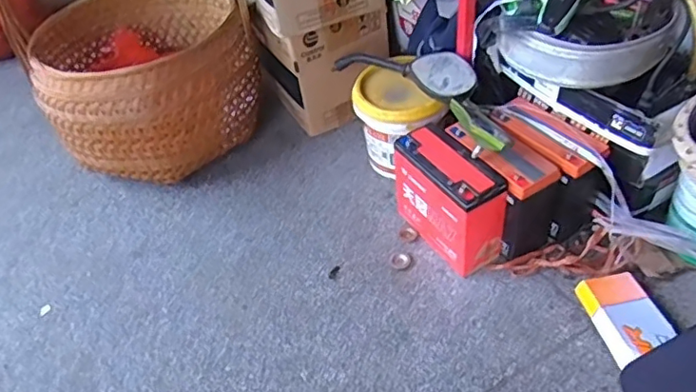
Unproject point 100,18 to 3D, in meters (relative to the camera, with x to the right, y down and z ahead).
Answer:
(-0.524, -0.375, 1.189)

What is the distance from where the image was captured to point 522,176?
2.680ft

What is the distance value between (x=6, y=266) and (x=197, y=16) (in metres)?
0.644

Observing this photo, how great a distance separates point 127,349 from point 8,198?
494 millimetres

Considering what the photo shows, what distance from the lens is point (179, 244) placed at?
1.010 meters

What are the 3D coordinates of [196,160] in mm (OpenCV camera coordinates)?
(-288, -68, 1066)

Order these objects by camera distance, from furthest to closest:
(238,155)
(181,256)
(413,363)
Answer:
(238,155) → (181,256) → (413,363)

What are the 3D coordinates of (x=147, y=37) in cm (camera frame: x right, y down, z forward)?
(-45.6, -36.0, 127.8)

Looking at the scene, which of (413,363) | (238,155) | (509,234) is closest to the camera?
(413,363)

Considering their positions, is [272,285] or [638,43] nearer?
[638,43]

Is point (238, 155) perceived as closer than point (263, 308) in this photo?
No

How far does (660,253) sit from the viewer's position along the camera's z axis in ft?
2.855

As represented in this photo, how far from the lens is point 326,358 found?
82.7 cm

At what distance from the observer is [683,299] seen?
83.6cm

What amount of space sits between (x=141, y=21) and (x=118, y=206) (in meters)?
0.440

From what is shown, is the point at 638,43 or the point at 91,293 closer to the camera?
the point at 638,43

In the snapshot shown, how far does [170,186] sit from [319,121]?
1.057 ft

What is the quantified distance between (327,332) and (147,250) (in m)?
0.378

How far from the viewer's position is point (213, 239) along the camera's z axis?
39.84 inches

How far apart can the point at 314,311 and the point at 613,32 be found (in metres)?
0.610

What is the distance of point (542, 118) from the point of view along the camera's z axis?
88.8cm

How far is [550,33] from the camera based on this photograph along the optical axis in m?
0.767

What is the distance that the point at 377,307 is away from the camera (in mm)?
881
